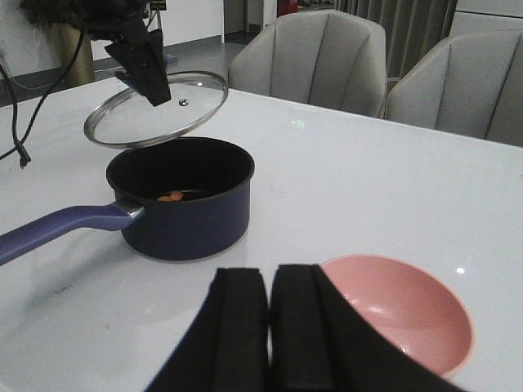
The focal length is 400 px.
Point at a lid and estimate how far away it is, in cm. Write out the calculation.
Position in the image: (126, 122)
Edge pixels: (86, 135), (227, 87)
Size in pixels = sqrt((227 - 86)**2 + (135 - 87)**2) = 149 px
Actual size ~ 16.7 cm
Distance from the camera = focal length * actual size / size in pixels = 400 * 16.7 / 149 = 44.8 cm
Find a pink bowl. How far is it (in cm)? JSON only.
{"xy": [407, 305], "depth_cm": 37.0}
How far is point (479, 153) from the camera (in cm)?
73.6
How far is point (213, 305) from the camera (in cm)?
9.0
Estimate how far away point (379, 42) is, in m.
1.103
